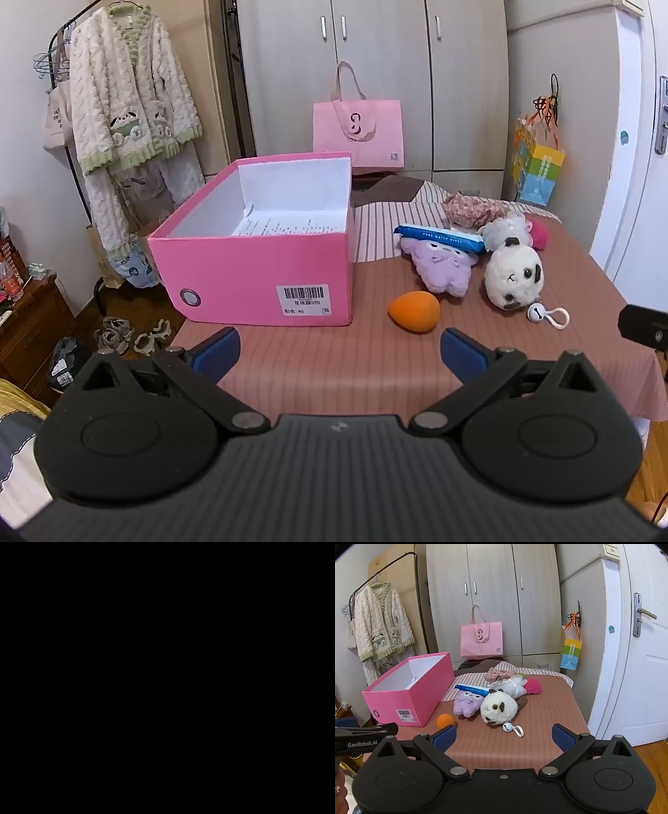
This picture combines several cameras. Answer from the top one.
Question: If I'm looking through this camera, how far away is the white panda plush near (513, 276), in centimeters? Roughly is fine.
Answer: 28

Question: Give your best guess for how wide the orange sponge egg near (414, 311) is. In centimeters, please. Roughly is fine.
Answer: 5

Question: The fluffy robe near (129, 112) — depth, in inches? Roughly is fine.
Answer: 31

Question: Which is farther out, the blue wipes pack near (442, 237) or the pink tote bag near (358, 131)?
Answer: pink tote bag

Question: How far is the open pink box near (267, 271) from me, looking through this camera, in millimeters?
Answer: 278

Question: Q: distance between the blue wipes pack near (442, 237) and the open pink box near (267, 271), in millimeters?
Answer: 221

